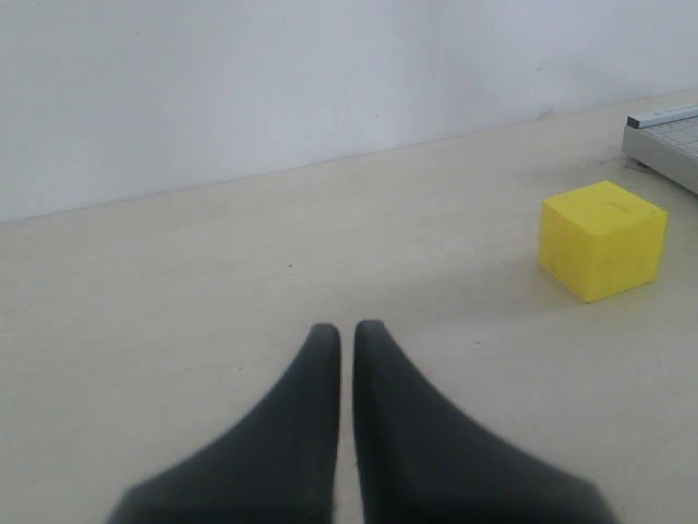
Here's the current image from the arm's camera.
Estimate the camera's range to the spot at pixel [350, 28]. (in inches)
23.4 in.

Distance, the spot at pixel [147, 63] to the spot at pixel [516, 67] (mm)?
427 mm.

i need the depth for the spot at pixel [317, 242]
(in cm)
51.0 cm.

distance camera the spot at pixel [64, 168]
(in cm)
61.6 cm.

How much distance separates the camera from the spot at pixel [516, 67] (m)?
0.660 m.

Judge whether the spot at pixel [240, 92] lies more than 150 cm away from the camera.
Nope.

